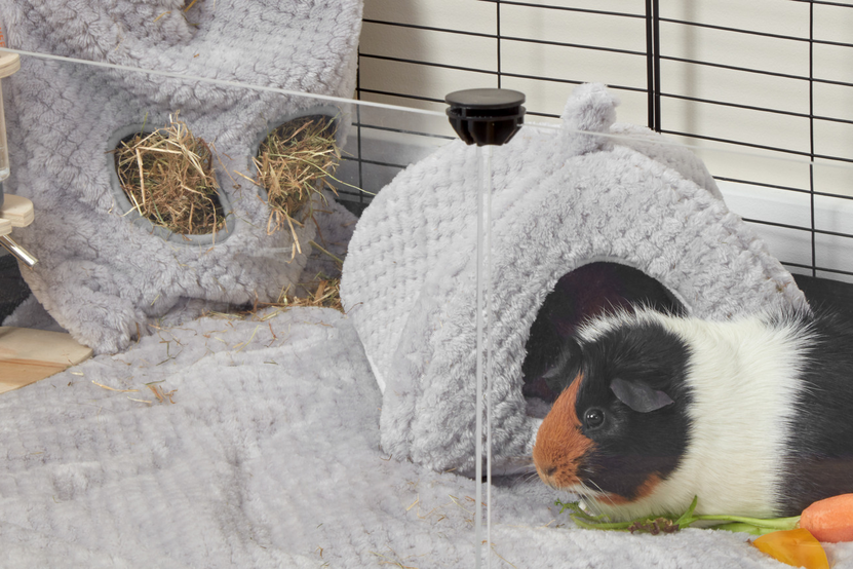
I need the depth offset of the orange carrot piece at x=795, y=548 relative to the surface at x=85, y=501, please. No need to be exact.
Roughly -0.13 meters
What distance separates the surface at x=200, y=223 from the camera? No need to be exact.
Roughly 1.03 meters
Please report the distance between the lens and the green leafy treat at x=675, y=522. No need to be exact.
Roughly 0.85 meters
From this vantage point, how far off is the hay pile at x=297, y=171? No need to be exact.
Roughly 0.97 meters
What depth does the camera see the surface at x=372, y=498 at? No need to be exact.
Roughly 0.90 meters
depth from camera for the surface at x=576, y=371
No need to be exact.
Roughly 0.85 meters
